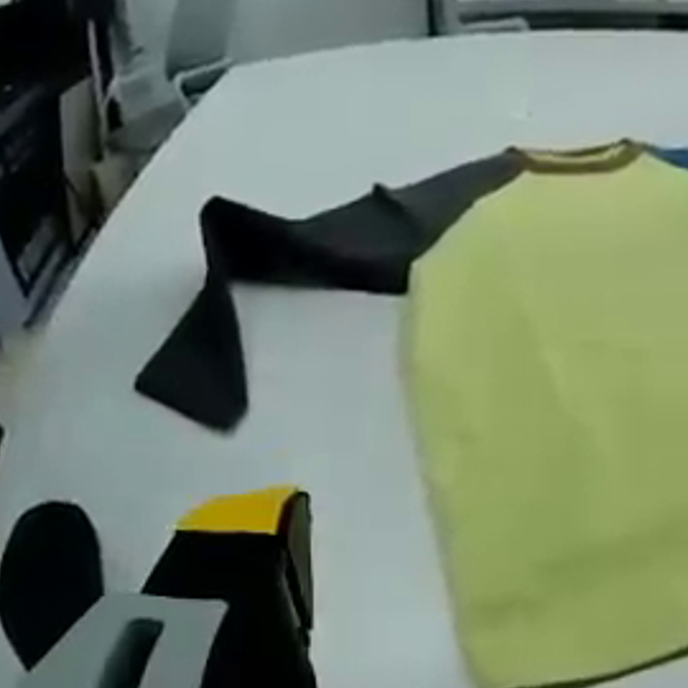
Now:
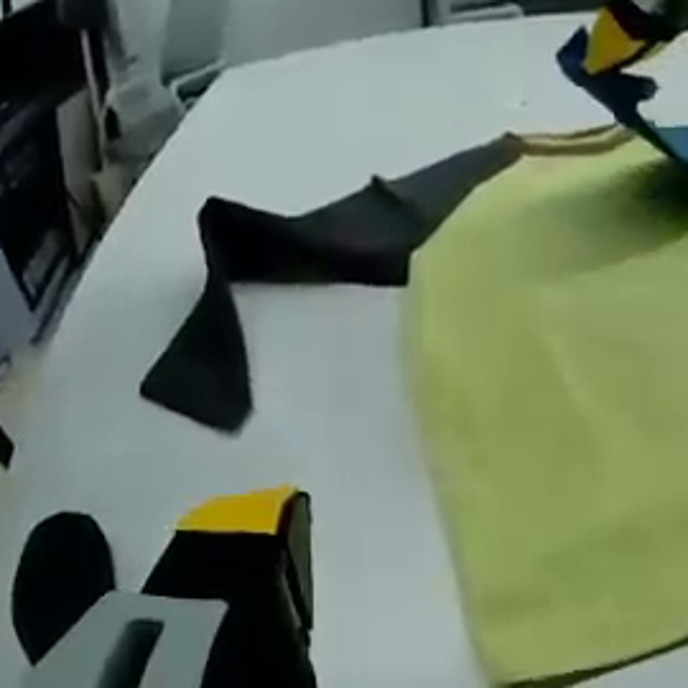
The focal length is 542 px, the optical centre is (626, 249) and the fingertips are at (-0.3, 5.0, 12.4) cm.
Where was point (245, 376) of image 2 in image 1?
[241, 375]
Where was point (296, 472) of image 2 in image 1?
[290, 472]
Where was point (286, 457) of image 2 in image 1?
[279, 457]
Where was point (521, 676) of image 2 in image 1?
[511, 685]
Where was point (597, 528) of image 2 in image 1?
[593, 539]
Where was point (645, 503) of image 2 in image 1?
[642, 515]
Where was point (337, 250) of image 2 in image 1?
[338, 256]
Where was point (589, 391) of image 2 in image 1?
[588, 404]
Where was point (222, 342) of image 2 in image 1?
[219, 341]
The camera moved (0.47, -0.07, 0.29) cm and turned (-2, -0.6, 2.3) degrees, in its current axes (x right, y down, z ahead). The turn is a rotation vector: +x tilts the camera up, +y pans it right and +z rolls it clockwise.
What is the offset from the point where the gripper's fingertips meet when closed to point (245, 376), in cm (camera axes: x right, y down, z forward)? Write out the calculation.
Same point in image 1: (241, 375)
Lens distortion: too large to triangulate
Depth ≈ 23.3 cm
Right of the camera ≈ -20.5 cm
Down from the camera ≈ 6.8 cm
From the fingertips = (right, down, depth) − fingertips = (-20.5, 6.8, 23.3) − (-0.3, 5.0, 12.4) = (-20.2, 1.8, 10.9) cm
Is that point where the fingertips would close? no
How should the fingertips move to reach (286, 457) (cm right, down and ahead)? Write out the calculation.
Same point in image 1: (279, 457)
Lens distortion: too large to triangulate
Depth ≈ 20.0 cm
Right of the camera ≈ -15.7 cm
Down from the camera ≈ 9.6 cm
From the fingertips = (right, down, depth) − fingertips = (-15.7, 9.6, 20.0) − (-0.3, 5.0, 12.4) = (-15.4, 4.6, 7.6) cm
Is that point where the fingertips would close? no
